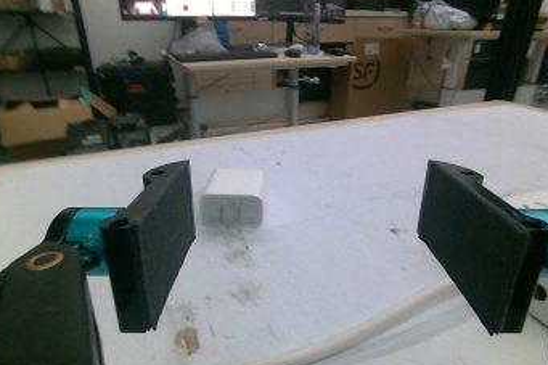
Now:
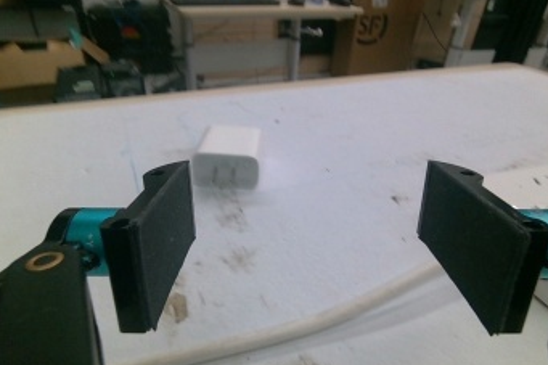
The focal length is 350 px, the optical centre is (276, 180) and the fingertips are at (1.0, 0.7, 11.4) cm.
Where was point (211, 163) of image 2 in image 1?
[217, 203]
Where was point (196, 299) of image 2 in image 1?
[207, 332]
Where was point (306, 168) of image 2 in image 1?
[307, 205]
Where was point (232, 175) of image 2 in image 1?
[238, 214]
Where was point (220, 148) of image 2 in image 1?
[226, 189]
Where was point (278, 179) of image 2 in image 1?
[282, 216]
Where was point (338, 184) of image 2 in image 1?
[339, 219]
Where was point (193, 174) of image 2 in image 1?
[200, 214]
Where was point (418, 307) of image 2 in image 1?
[421, 333]
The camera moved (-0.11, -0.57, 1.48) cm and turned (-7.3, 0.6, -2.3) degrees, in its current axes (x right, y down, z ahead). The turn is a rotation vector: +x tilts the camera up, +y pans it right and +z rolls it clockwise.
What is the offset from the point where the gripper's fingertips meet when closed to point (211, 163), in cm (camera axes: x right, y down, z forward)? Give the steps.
Match in image 1: (217, 203)
Lens distortion: small
Corrected for the turn = (217, 203) rotated by (7.3, -0.6, 2.3) degrees = (213, 156)
Parallax in y = 156 − 163 = -7 px, too small to triangulate
Estimated depth ≈ 24.7 cm
Right of the camera = (x − centre x) × depth ÷ focal length = (211 − 276) × 24.7 ÷ 350 = -4.6 cm
Down from the camera = (y − centre y) × depth ÷ focal length = (163 − 180) × 24.7 ÷ 350 = -1.2 cm
Offset = (right, down, depth) − fingertips = (-4.6, -1.2, 24.7) − (1.0, 0.7, 11.4) = (-5.6, -1.9, 13.3) cm
Between the fingers? no
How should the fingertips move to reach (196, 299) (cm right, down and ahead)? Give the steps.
Match in image 1: (207, 332)
Lens distortion: small
Corrected for the turn = (207, 332) rotated by (7.3, -0.6, 2.3) degrees = (201, 279)
Parallax in y = 279 − 299 = -20 px
Pixels from centre = 279 − 180 = 99 px
Depth = (focal length × move down − pixels from centre × move ahead) ÷ parallax = (350 × (-0.57) − 99 × 1.48) ÷ (-20) = (-199.5 − 146.52) ÷ (-20) = -346.02 ÷ (-20) = 17.3 cm
Right of the camera = (x − centre x) × depth ÷ focal length = (196 − 276) × 17.3 ÷ 350 = -4.0 cm
Down from the camera = (y − centre y) × depth ÷ focal length = (299 − 180) × 17.3 ÷ 350 = 5.9 cm
Offset = (right, down, depth) − fingertips = (-4.0, 5.9, 17.3) − (1.0, 0.7, 11.4) = (-5.0, 5.2, 5.9) cm
Between the fingers? no
